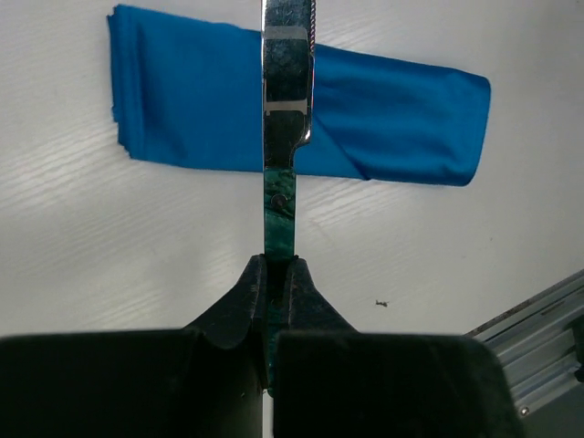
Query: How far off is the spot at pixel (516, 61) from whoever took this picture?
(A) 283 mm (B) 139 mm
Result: (A)
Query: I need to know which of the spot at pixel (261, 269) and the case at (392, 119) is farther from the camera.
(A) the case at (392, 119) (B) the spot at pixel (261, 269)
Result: (A)
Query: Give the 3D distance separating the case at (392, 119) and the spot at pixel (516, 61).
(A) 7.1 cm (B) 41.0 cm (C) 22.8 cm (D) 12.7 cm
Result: (D)
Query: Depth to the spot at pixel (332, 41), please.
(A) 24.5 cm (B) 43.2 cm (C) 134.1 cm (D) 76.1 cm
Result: (A)
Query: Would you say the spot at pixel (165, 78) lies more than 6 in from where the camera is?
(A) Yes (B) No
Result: (A)
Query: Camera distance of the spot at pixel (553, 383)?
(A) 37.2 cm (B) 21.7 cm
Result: (A)
